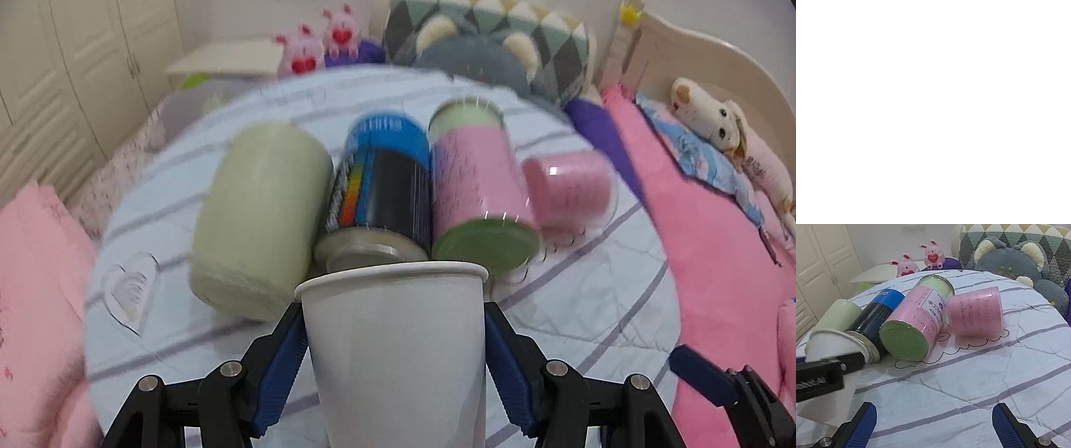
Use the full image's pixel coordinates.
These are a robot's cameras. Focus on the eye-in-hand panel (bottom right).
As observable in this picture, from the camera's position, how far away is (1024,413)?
0.144m

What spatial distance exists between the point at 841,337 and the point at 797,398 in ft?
0.314

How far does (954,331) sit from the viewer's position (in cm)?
23.5

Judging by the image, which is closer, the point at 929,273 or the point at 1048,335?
the point at 1048,335

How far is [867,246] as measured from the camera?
1700 millimetres

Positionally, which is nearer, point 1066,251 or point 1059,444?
point 1059,444

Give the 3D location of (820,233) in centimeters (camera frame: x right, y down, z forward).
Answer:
(-118.4, -113.7, 144.3)

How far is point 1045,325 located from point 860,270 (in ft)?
7.205

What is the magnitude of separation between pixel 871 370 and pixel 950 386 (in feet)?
0.378

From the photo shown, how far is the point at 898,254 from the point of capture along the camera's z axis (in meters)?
1.566

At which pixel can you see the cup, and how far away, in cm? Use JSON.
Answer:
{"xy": [828, 344], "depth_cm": 15.8}

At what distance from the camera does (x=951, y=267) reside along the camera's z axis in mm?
951

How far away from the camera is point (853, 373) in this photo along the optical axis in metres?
0.161

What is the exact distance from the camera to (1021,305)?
28.2 cm

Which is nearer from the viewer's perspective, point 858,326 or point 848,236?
point 858,326

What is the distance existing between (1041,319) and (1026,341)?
0.063m

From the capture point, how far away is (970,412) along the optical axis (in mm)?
159

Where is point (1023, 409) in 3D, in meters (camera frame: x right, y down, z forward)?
(0.087, 0.067, 0.147)
